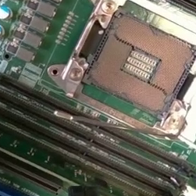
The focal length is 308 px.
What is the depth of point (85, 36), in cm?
19.6
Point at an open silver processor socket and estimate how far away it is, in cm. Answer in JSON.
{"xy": [140, 62], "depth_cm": 19.8}
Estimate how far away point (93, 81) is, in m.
0.20
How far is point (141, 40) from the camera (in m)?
0.20
